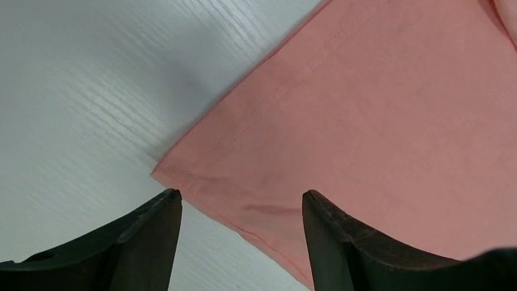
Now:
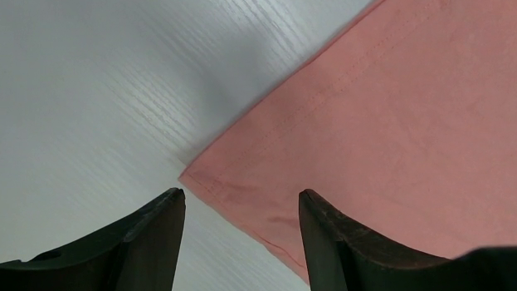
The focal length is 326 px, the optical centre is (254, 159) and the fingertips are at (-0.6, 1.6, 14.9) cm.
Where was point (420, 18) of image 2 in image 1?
[371, 11]
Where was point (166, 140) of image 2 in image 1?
[135, 138]
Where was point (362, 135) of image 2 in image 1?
[324, 122]
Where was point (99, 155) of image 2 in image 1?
[66, 157]
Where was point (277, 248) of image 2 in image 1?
[251, 234]
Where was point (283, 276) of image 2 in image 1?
[258, 261]
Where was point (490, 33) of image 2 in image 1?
[432, 24]
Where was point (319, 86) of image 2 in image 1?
[283, 76]
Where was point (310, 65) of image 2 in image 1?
[273, 57]
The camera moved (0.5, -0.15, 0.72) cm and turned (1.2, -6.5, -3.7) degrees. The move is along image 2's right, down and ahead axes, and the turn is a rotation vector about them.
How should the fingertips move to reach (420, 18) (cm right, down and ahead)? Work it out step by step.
In image 1: (371, 11)
Lens distortion: small
Corrected for the turn = (371, 11) rotated by (-1.2, 6.5, 3.7) degrees = (423, 21)
Parallax in x = 423 − 420 = 3 px, too small to triangulate
Depth by eye ≈ 17.9 cm
Right of the camera = (x − centre x) × depth ÷ focal length = (420 − 254) × 17.9 ÷ 326 = 9.1 cm
Down from the camera = (y − centre y) × depth ÷ focal length = (18 − 159) × 17.9 ÷ 326 = -7.7 cm
Offset = (right, down, depth) − fingertips = (9.1, -7.7, 17.9) − (-0.6, 1.6, 14.9) = (9.7, -9.3, 3.0) cm
Between the fingers? no
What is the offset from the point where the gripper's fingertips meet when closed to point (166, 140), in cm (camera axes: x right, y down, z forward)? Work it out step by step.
In image 1: (135, 138)
Lens distortion: small
Corrected for the turn = (135, 138) rotated by (-1.2, 6.5, 3.7) degrees = (177, 139)
Parallax in x = 177 − 166 = 11 px
Pixels from centre = 177 − 254 = -77 px
Depth = (focal length × move right − pixels from centre × move ahead) ÷ parallax = (326 × 0.5 − (-77) × 0.72) ÷ 11 = (163 − (-55.44)) ÷ 11 = 218.44 ÷ 11 = 19.9 cm
Right of the camera = (x − centre x) × depth ÷ focal length = (166 − 254) × 19.9 ÷ 326 = -5.4 cm
Down from the camera = (y − centre y) × depth ÷ focal length = (140 − 159) × 19.9 ÷ 326 = -1.2 cm
Offset = (right, down, depth) − fingertips = (-5.4, -1.2, 19.9) − (-0.6, 1.6, 14.9) = (-4.8, -2.8, 5.0) cm
Between the fingers? no
